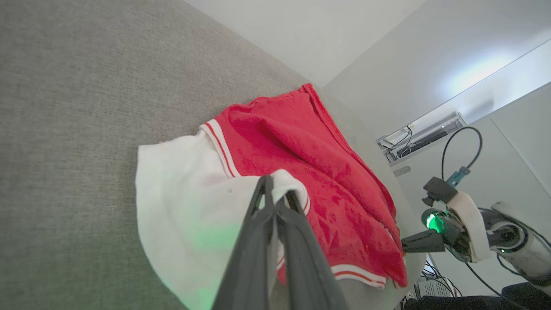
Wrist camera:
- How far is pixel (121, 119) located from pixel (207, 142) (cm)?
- About 6.0 cm.
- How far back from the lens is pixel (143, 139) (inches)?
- About 5.8 in.
